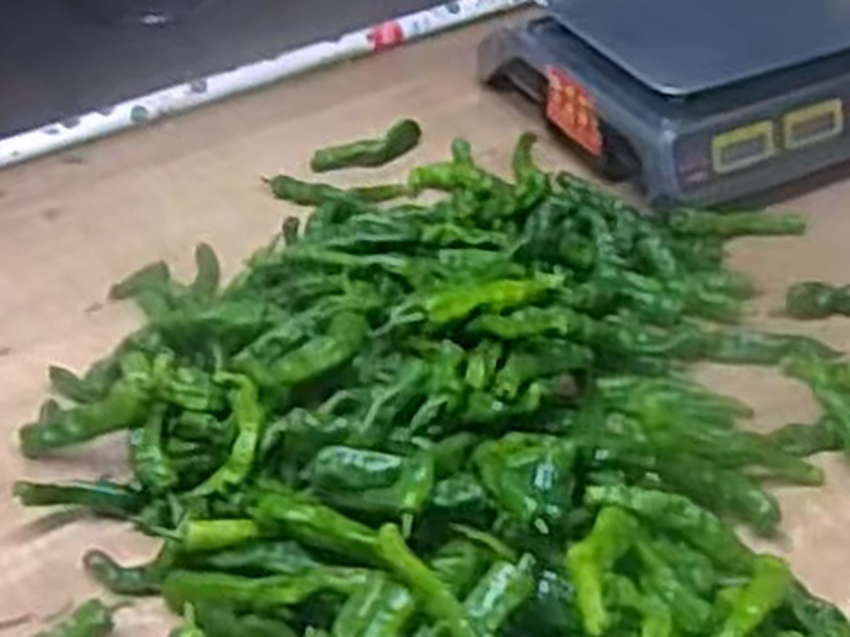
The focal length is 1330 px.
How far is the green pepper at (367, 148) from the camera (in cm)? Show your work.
Edges: (311, 172), (421, 131)
Real span: about 10.9 cm
Apparent span = sqrt((421 - 311)^2 + (172 - 131)^2) = 117 px
Distance from the camera = focal length * real span / apparent span = 1330 * 10.9 / 117 = 123.9 cm
